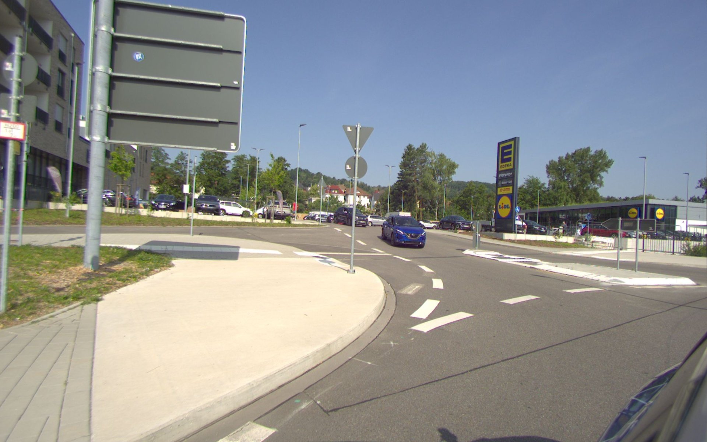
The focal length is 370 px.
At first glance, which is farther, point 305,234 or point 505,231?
point 505,231

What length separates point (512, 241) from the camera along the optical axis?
88.7ft

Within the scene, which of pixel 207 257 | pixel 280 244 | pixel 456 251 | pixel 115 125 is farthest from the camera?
pixel 456 251

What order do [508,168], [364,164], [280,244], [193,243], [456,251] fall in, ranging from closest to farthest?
[364,164] < [193,243] < [280,244] < [456,251] < [508,168]

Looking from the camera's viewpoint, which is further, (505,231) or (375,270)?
(505,231)

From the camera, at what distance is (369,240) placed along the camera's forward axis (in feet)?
70.6

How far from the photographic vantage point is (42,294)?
17.4 ft

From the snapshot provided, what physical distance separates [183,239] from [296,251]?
4.40 m

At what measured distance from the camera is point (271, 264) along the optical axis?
33.4 feet

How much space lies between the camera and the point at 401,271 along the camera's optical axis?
11024mm

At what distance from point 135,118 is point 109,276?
3207 millimetres

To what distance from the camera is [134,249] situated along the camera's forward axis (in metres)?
10.7

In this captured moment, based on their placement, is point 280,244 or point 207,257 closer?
point 207,257

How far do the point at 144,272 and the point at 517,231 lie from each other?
35042 millimetres

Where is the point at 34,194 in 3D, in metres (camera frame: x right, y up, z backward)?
(-18.46, 1.27, -21.43)

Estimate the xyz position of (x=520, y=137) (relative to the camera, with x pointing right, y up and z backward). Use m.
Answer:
(14.36, 6.41, -30.66)

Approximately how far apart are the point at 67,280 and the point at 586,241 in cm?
3414

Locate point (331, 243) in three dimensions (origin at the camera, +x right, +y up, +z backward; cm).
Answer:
(-89, -137, -1951)

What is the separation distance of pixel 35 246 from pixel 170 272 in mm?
4181

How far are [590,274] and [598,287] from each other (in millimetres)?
2575

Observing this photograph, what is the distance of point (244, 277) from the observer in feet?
25.9

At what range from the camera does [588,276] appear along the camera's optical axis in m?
11.9

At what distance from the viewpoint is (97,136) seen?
7.33 m
